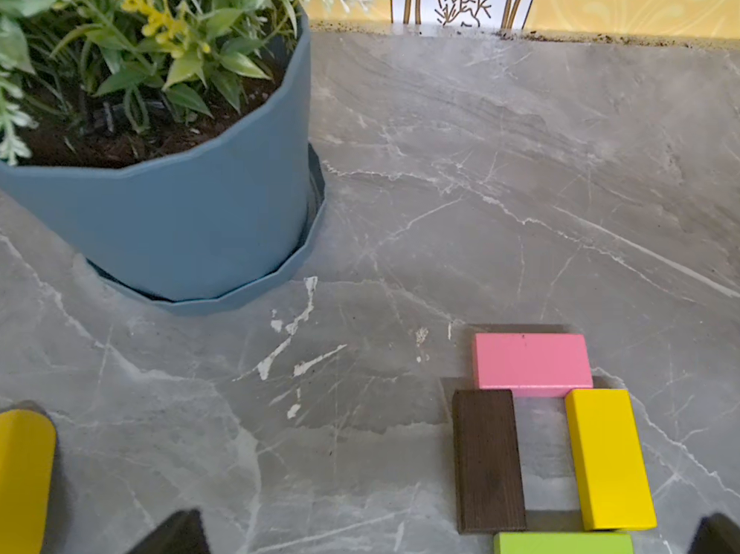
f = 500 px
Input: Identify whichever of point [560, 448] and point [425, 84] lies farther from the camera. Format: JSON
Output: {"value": "point [425, 84]"}
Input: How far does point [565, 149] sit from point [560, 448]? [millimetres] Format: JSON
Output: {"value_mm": 200}
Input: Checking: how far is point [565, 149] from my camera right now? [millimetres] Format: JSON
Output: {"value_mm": 343}
